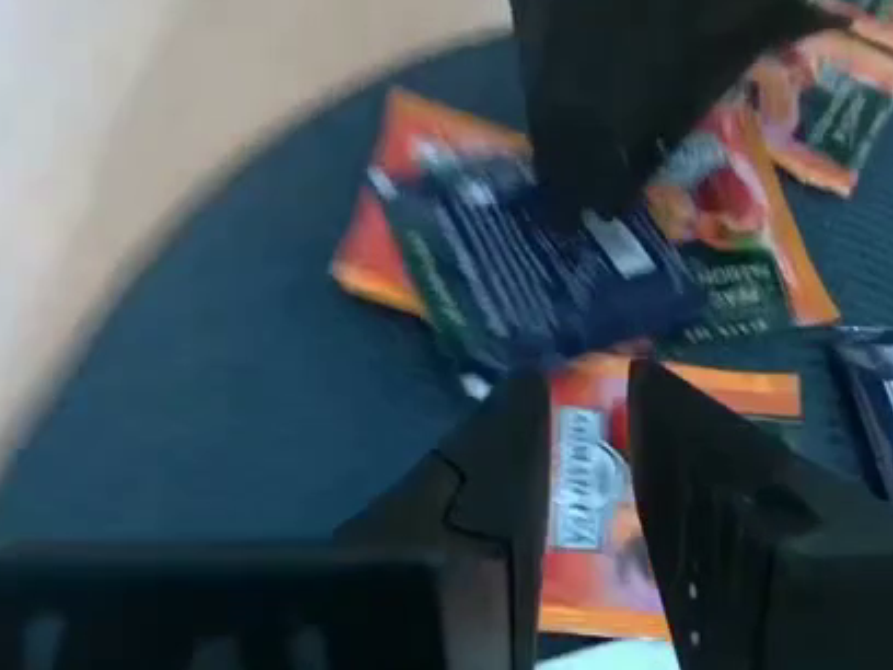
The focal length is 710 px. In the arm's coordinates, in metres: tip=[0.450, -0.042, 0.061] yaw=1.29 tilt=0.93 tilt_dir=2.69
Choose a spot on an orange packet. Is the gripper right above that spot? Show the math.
Orange packet: pixel (585, 480)
Where the gripper would land: (490, 502)
Gap right in the image ~ 0.021 m
Gap up in the image ~ 0.006 m
Image right, in the arm's axes = (cos(yaw), sin(yaw)) = (cos(1.29), sin(1.29)) = (0.277, 0.961)
Image up, in the arm's axes = (-sin(yaw), cos(yaw)) = (-0.961, 0.277)
Move = gap right * image right + gap up * image up = 0.021 * (0.277, 0.961) + 0.006 * (-0.961, 0.277) = (0.000, 0.022) m
New position = tip + move = (0.450, -0.042) + (0.000, 0.022) = (0.450, -0.020) m
Length of the move = sqrt(0.000**2 + 0.022**2) = 0.022 m
Lined up (within 0.02 m)? 0.022 >= 0.02, so no
